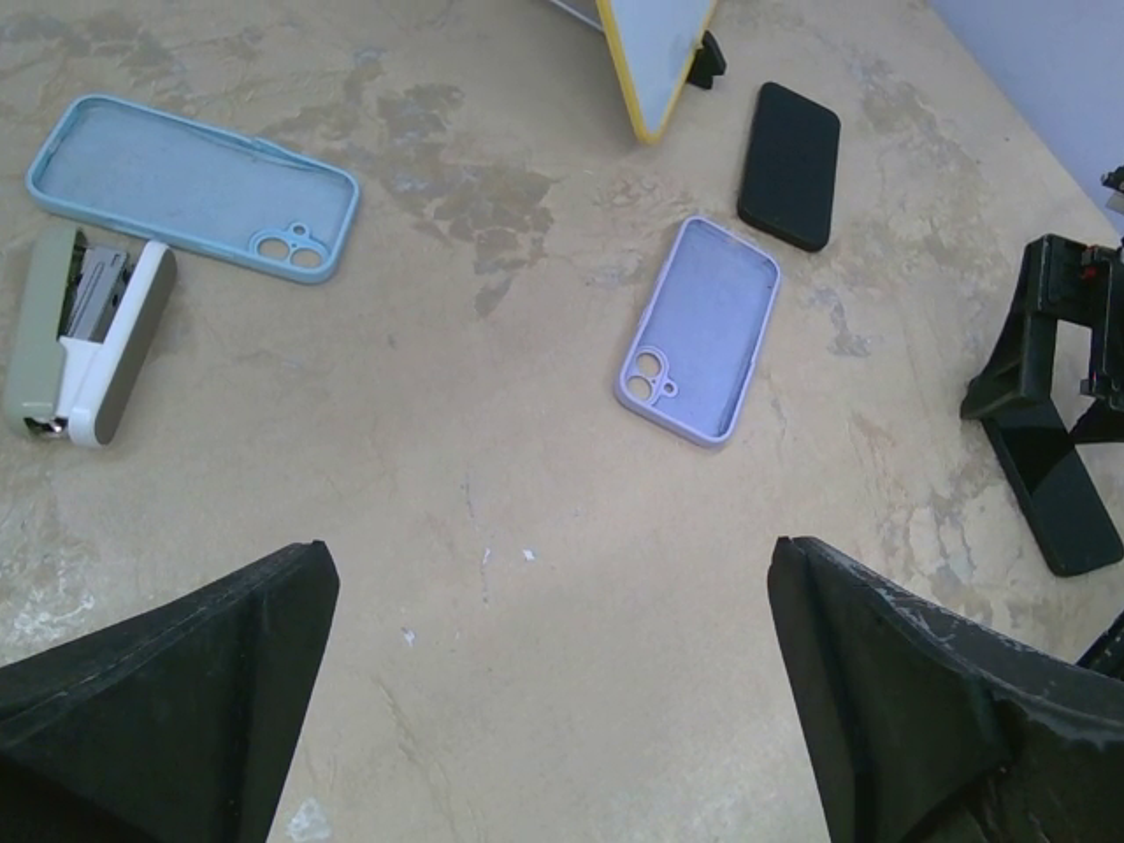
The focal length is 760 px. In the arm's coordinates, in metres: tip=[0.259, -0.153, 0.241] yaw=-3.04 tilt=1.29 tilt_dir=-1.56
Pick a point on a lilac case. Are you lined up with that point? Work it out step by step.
Lilac case: pixel (705, 320)
Going straight down, the gripper lands at: (430, 690)
Gap right in the picture ≈ 0.150 m
Gap up in the picture ≈ 0.226 m
Picture right, in the arm's axes = (cos(yaw), sin(yaw)) = (cos(-3.04), sin(-3.04)) = (-0.995, -0.101)
Picture up, in the arm's axes = (-sin(yaw), cos(yaw)) = (0.101, -0.995)
Move = gap right × picture right + gap up × picture up = 0.150 × (-0.995, -0.101) + 0.226 × (0.101, -0.995) = (-0.126, -0.240) m
Target = tip + move = (0.259, -0.153) + (-0.126, -0.240) = (0.133, -0.393) m
Length of the move = √((-0.126)² + (-0.240)²) = 0.271 m
Lined up (within 0.02 m)? 0.271 ≥ 0.02, so no
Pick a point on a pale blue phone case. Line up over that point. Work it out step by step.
Pale blue phone case: pixel (146, 174)
Going straight down, the gripper lands at: (430, 690)
Gap right in the picture ≈ -0.173 m
Gap up in the picture ≈ 0.252 m
Picture right, in the arm's axes = (cos(yaw), sin(yaw)) = (cos(-3.04), sin(-3.04)) = (-0.995, -0.101)
Picture up, in the arm's axes = (-sin(yaw), cos(yaw)) = (0.101, -0.995)
Move = gap right × picture right + gap up × picture up = -0.173 × (-0.995, -0.101) + 0.252 × (0.101, -0.995) = (0.198, -0.233) m
Target = tip + move = (0.259, -0.153) + (0.198, -0.233) = (0.457, -0.386) m
Length of the move = √(0.198² + (-0.233)²) = 0.306 m
Lined up before moving (within 0.02 m)? 0.306 ≥ 0.02, so no
